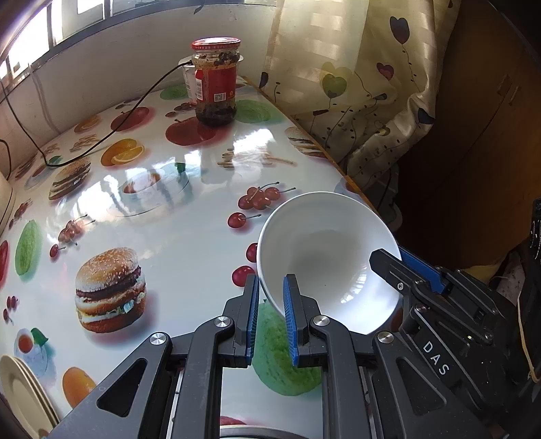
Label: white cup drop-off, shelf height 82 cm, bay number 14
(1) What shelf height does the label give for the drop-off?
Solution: The label gives a shelf height of 82 cm.
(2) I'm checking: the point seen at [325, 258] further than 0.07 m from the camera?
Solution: yes
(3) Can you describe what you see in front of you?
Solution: A white cup lies on its side by your black gripper, on a shiny table covering printed with food pictures. Farther back there is a glass jar with dark contents, and a dark cable runs across the upper left. A light curtain hangs beside the table, with a brown surface to the right.
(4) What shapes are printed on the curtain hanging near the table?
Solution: Hearts on curling stems
